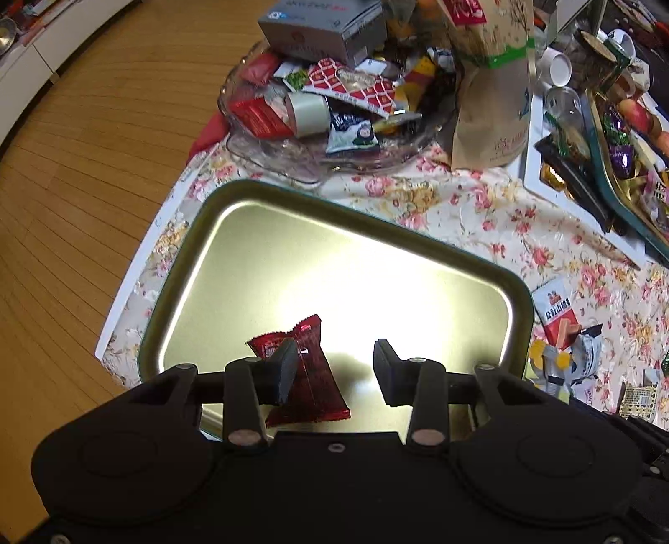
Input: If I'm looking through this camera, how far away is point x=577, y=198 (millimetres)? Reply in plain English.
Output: Somewhere near 284 mm.
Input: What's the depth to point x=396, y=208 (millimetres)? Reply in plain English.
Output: Close to 275 mm.
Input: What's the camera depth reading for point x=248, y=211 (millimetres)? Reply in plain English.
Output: It's about 275 mm away.
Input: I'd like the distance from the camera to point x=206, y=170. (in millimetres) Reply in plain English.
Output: 280 mm from the camera.
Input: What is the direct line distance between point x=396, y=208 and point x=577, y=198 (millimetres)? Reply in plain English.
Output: They're about 235 mm apart.
